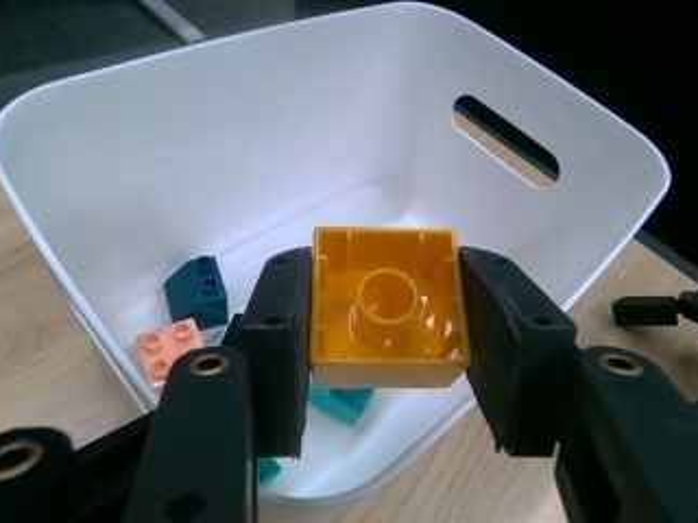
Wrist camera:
The glossy white bin @ (236,120) appears at a camera distance of 24.9 cm.
The hollow orange plastic brick @ (389,308) appears at a camera distance of 10.5 cm.
The surface at (657,288) appears at a camera distance of 39.9 cm.
The surface at (376,64) appears at a camera distance of 29.7 cm.
